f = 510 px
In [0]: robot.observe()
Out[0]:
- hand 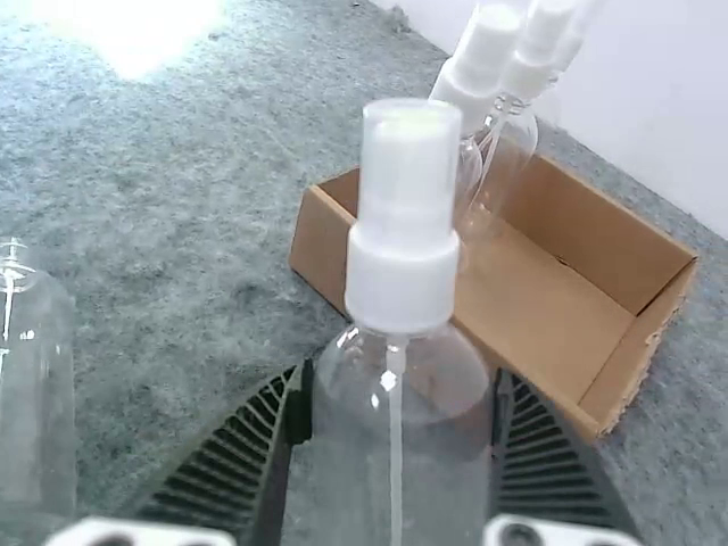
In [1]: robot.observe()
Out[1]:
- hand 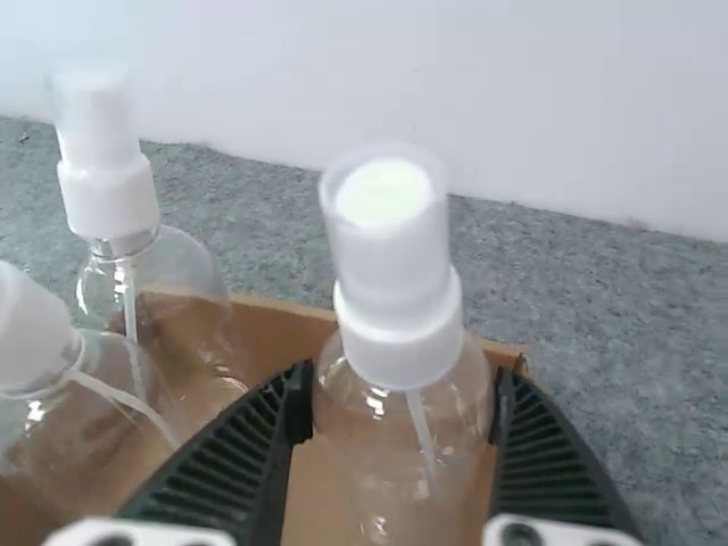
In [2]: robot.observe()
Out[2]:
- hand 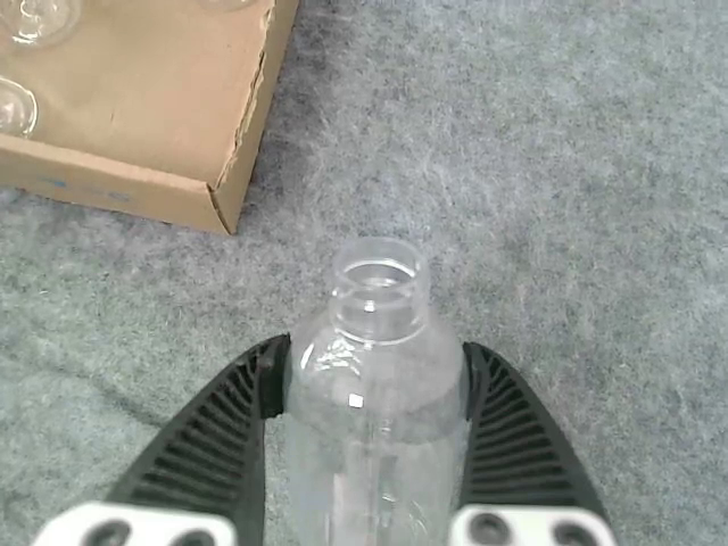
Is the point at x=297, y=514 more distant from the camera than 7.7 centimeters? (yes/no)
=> Yes
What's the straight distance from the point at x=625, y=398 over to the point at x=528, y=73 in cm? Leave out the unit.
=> 16.2
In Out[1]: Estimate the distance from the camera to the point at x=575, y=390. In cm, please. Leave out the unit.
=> 23.4
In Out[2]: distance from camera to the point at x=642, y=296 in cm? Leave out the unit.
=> 23.2
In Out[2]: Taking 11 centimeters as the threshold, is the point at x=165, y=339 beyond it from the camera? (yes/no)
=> Yes
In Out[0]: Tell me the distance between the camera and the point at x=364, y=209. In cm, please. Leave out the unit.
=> 10.0
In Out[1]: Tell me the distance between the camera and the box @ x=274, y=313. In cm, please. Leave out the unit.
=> 20.2
